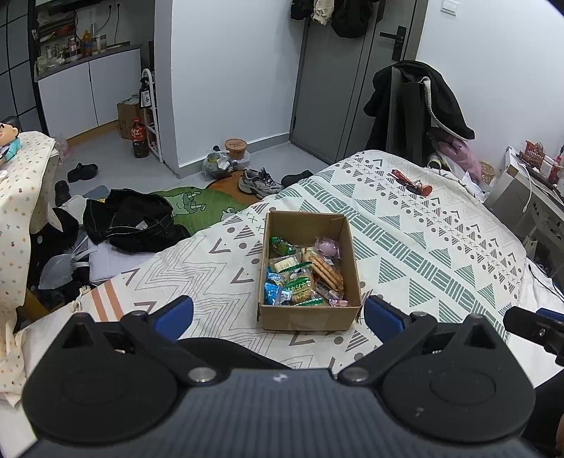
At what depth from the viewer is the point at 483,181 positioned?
3.102 feet

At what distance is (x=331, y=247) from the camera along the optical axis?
0.49 metres

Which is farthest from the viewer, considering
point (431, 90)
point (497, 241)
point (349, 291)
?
point (431, 90)

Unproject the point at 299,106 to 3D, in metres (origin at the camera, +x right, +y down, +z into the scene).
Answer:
(0.148, -0.929, 1.739)

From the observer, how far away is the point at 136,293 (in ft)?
1.41

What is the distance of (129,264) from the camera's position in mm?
854

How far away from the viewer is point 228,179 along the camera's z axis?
147.5 cm

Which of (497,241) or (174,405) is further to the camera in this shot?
(497,241)

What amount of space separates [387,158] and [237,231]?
0.65 m

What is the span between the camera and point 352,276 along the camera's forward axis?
1.378ft

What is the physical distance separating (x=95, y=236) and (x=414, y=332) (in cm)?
111.6

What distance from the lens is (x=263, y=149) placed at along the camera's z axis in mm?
1811

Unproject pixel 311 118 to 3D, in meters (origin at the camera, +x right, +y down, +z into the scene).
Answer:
(0.225, -0.822, 1.725)

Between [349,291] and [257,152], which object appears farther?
[257,152]

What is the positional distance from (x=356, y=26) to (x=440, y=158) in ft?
2.83

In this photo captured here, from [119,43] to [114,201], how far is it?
2.10m

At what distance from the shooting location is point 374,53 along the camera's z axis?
1.14 meters

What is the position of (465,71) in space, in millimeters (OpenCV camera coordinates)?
(892, -782, 832)

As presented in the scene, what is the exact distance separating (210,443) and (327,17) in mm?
1636

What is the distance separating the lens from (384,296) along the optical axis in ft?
1.57

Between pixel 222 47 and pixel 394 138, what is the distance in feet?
3.29

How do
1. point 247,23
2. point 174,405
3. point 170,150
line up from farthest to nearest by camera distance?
1. point 170,150
2. point 247,23
3. point 174,405

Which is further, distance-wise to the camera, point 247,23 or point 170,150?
point 170,150
